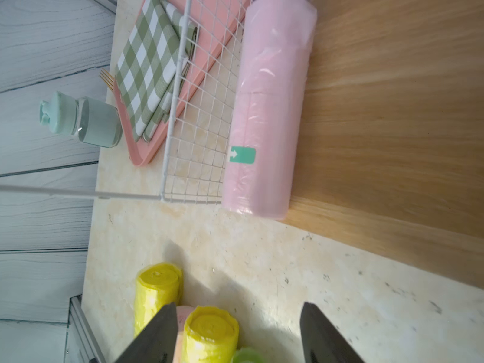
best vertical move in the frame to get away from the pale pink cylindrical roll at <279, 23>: down
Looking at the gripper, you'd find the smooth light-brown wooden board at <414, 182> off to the right in this shot.
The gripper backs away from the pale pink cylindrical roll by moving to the left.
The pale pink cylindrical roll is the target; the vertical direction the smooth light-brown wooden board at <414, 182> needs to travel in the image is up.
